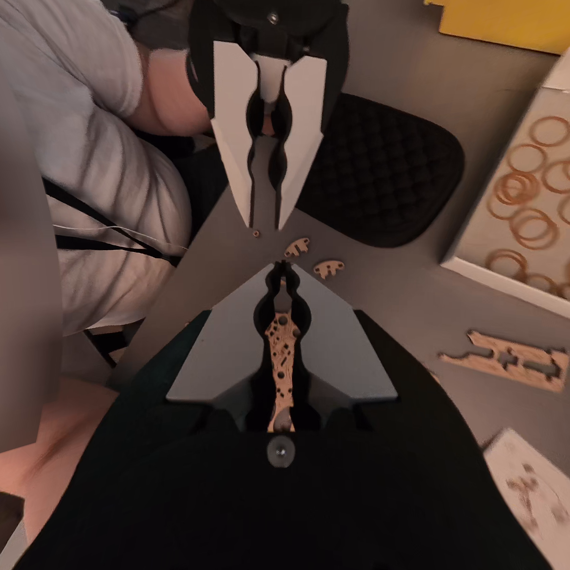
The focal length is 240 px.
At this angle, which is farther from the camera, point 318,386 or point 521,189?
point 521,189

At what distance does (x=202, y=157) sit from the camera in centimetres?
47.0

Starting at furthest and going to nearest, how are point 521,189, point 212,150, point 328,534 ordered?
1. point 212,150
2. point 521,189
3. point 328,534

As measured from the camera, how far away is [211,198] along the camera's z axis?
45.4 centimetres

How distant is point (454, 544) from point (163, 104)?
1.551ft

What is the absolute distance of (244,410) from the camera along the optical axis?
7.3cm

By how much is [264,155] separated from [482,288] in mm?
266

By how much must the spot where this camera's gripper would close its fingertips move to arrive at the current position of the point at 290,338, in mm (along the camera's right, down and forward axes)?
(8, 69, 97)

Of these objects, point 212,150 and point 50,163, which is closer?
point 50,163

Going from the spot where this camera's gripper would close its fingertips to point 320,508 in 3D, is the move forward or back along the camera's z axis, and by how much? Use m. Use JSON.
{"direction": "back", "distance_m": 0.111}

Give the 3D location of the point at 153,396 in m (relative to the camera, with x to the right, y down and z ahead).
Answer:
(-0.036, 0.030, 0.065)

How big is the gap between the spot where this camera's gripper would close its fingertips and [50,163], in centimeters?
29.2

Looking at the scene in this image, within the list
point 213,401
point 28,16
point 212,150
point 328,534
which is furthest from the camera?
point 212,150

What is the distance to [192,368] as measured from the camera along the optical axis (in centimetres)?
7.2

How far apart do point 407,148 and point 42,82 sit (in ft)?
1.221

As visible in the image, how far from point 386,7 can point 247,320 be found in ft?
1.275

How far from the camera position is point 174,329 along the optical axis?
0.959 feet

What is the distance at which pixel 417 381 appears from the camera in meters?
0.068

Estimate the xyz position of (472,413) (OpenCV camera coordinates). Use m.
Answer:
(0.159, 0.109, 0.202)

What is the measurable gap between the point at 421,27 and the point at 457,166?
0.172 metres

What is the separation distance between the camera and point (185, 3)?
1.403m

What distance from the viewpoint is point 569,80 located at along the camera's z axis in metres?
0.202

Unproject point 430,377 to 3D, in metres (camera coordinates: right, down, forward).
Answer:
(0.042, 0.027, 0.069)

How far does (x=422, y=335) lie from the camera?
0.719 feet

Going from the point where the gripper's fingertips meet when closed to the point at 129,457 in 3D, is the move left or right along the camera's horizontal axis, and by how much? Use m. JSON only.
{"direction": "left", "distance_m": 0.033}

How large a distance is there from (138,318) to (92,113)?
1.029ft

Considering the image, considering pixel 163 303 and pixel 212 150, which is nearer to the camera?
pixel 163 303
